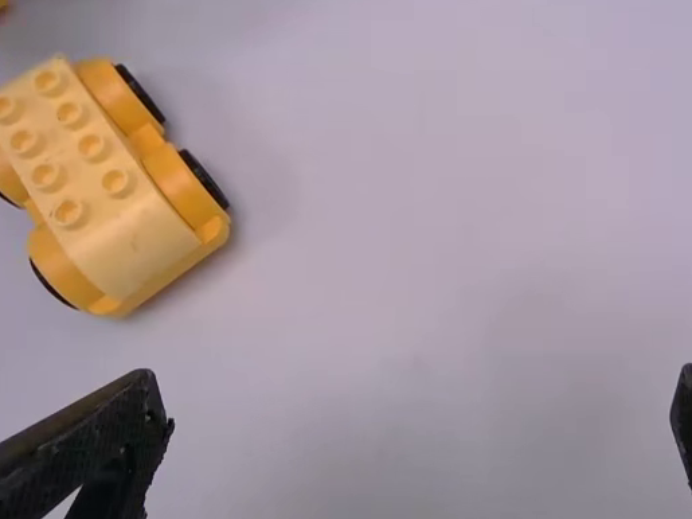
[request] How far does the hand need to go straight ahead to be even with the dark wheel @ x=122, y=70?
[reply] 12.6cm
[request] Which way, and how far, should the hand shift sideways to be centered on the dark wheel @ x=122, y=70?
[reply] 11.0cm to the left
